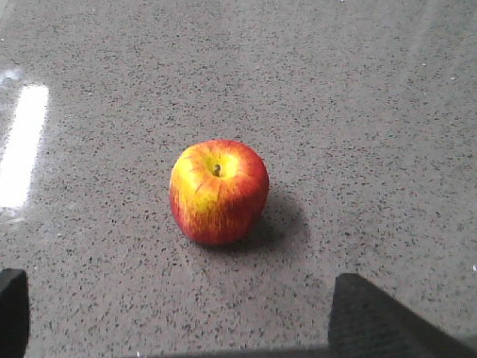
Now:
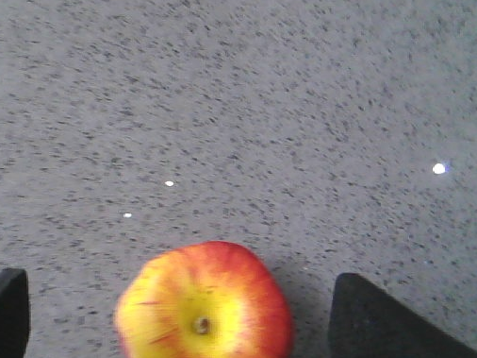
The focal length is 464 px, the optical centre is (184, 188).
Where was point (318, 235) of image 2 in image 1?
[293, 172]
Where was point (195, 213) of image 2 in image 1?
hidden
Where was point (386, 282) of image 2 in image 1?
[338, 194]
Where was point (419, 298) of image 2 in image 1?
[360, 201]
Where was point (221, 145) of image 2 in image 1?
[229, 132]
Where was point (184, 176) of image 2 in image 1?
hidden
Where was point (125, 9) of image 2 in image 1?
[169, 73]
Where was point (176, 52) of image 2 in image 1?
[201, 91]
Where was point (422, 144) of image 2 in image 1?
[358, 127]
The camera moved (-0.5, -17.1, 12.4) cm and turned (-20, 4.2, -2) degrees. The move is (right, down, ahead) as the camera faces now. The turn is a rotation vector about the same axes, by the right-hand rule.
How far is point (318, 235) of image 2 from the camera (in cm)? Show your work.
Same point in image 1: (293, 172)
Lens distortion: small
Corrected for the turn = (293, 172) rotated by (20, -4.2, 2) degrees = (268, 6)
Disparity in y = 6 - 235 = -229 px
Pixels from centre = 6 - 188 = -182 px
Depth = (focal length * move down - pixels from centre * move ahead) / disparity = (464 * (-17.1) - (-182) * 12.4) / (-229) = (-7934.4 - (-2256.8)) / (-229) = -5677.6 / (-229) = 24.8 cm
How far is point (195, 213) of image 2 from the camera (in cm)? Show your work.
Same point in image 1: hidden, so can't triangulate
Estimated depth ≈ 25.2 cm
